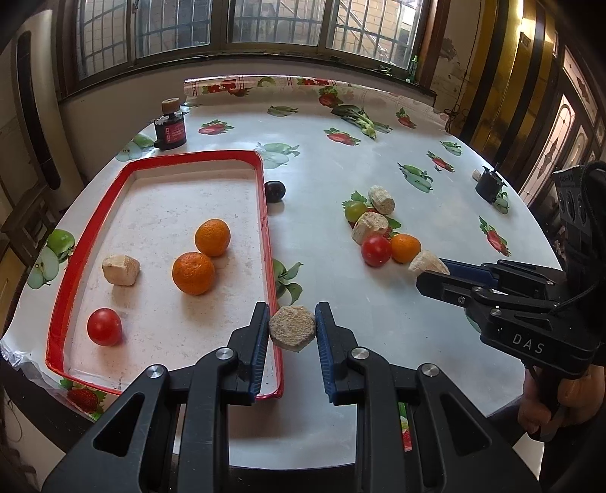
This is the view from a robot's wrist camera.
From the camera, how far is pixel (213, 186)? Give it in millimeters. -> roughly 288 millimeters
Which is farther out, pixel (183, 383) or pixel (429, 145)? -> pixel (429, 145)
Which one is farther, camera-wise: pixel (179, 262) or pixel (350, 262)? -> pixel (350, 262)
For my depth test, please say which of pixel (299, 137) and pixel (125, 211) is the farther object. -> pixel (299, 137)
